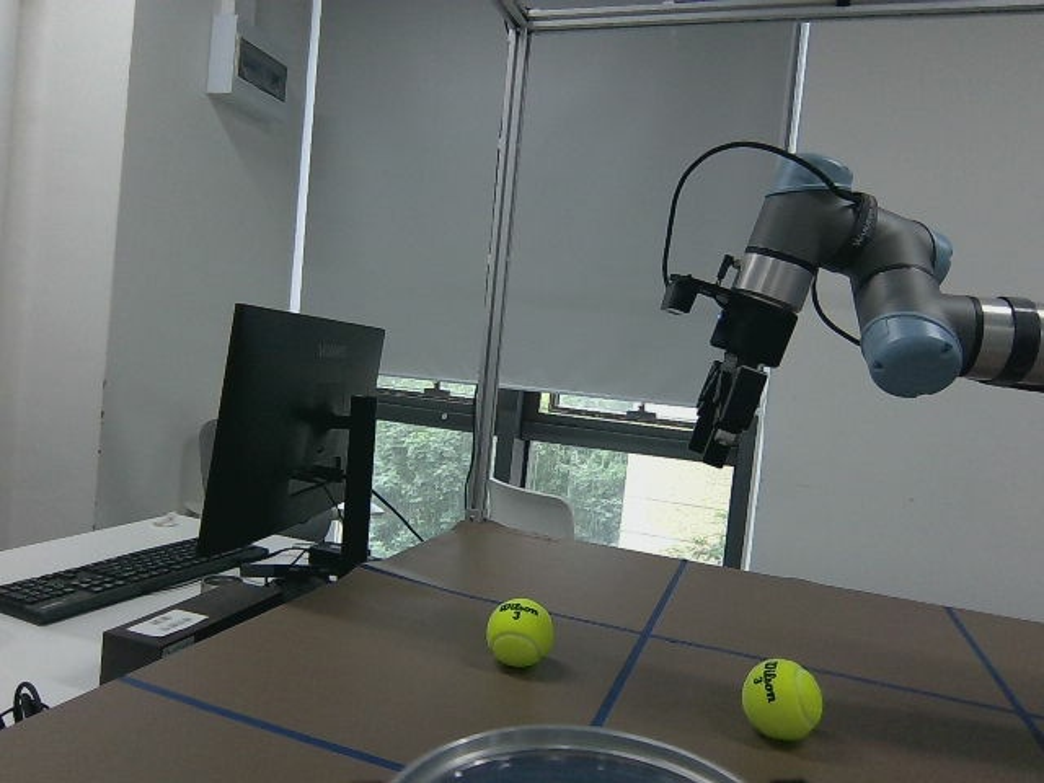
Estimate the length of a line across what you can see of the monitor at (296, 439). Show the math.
Physical size ~ 31.7 cm
Edges: (284, 531), (313, 316)
Apparent size = sqrt((313 - 284)**2 + (531 - 316)**2) = 217 px
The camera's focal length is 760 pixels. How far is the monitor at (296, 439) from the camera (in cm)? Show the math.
Depth = focal length * physical size / apparent size = 760 * 31.7 / 217 = 111.0 cm
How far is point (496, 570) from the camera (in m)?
1.113
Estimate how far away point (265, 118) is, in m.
2.575
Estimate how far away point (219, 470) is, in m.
0.924
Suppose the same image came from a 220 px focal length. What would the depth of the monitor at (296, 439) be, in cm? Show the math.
Depth = focal length * physical size / apparent size = 220 * 31.7 / 217 = 32.1 cm
